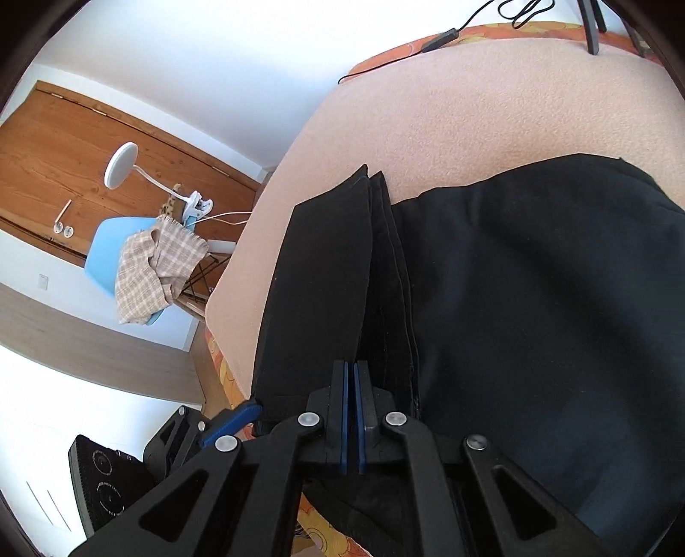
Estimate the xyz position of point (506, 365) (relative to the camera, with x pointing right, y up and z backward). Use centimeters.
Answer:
(7.1, -3.0, -9.6)

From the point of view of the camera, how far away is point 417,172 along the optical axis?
0.593 feet

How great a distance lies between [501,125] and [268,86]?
758 millimetres

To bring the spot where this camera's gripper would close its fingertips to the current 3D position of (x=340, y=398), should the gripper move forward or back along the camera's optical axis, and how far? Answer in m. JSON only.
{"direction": "back", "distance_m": 0.038}

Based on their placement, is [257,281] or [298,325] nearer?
[298,325]

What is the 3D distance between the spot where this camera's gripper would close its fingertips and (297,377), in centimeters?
5.1

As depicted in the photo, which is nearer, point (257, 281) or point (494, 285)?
point (494, 285)

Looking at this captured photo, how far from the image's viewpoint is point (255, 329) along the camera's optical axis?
26.5 cm

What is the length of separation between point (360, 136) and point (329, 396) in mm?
278

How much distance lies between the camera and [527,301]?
0.097 m

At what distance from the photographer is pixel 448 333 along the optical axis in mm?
121

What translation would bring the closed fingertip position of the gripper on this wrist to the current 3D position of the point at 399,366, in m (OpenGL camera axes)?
(0.028, -0.001, -0.004)

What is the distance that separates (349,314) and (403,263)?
0.044 metres

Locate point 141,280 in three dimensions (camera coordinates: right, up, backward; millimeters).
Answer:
(-512, 39, -518)

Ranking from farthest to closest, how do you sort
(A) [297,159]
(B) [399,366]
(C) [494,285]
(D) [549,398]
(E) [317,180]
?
(A) [297,159], (E) [317,180], (B) [399,366], (C) [494,285], (D) [549,398]

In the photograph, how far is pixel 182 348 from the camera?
4.359 ft

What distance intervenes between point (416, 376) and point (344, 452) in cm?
7.0

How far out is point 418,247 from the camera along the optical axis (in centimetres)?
14.9

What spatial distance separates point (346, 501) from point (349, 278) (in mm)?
141

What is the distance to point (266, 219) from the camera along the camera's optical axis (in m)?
0.361

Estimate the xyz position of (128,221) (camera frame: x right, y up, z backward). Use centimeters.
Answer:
(-80.2, 27.8, -70.3)

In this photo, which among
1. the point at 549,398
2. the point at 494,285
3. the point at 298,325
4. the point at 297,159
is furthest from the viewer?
the point at 297,159

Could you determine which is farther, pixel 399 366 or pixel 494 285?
pixel 399 366

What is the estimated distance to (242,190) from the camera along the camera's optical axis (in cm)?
127.7

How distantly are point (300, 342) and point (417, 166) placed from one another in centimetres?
15.9

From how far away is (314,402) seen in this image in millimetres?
92

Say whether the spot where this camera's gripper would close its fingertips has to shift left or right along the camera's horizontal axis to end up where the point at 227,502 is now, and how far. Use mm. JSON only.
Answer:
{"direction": "left", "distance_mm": 30}
